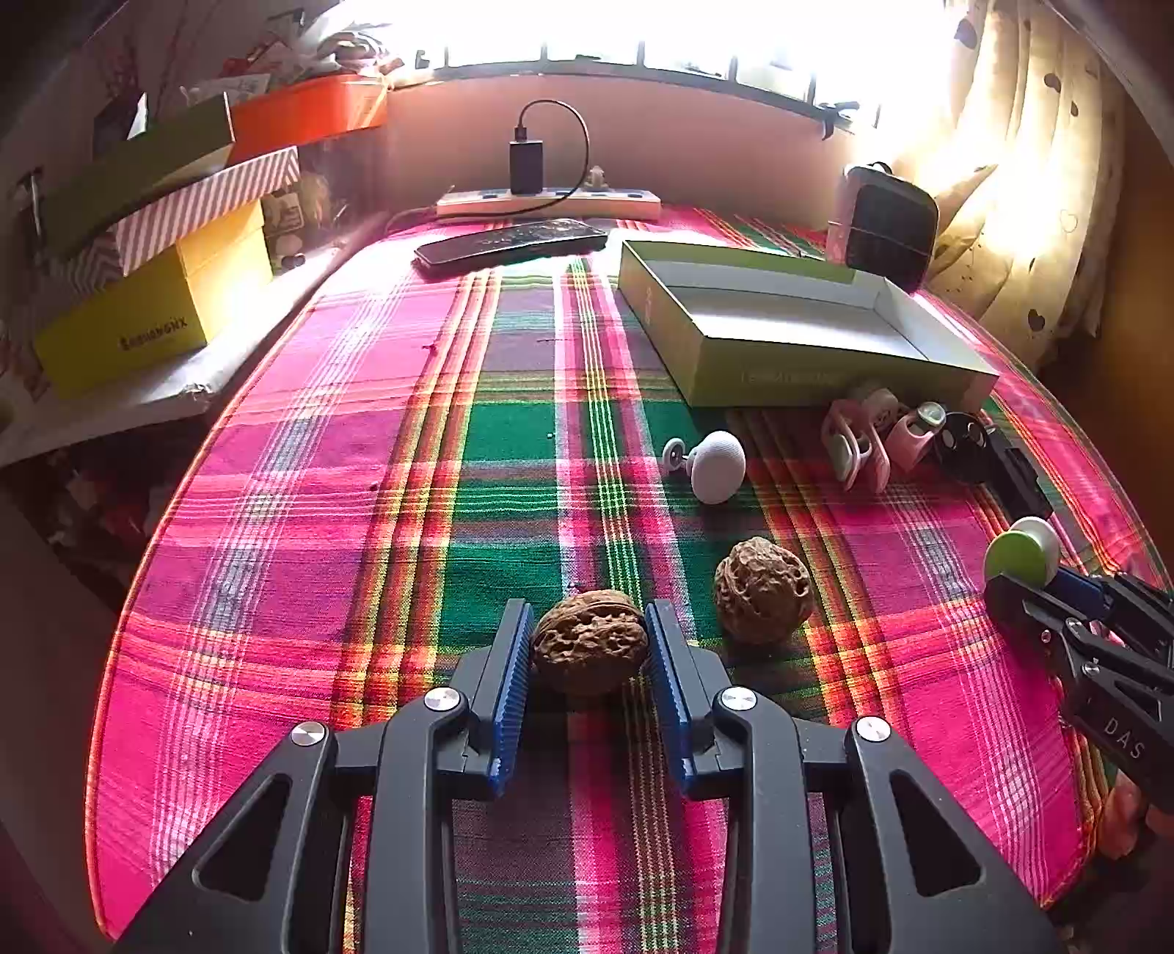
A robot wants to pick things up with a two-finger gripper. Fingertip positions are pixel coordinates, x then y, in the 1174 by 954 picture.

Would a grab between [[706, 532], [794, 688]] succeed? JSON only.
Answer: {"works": true}

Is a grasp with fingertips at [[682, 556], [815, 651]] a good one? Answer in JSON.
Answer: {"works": true}

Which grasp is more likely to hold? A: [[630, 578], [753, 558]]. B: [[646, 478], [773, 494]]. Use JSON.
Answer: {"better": "B", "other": "misses"}

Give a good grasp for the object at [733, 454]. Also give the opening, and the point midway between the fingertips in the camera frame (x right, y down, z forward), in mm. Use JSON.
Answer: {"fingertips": [[656, 491], [760, 479]], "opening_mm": 42, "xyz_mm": [45, -5, 158]}

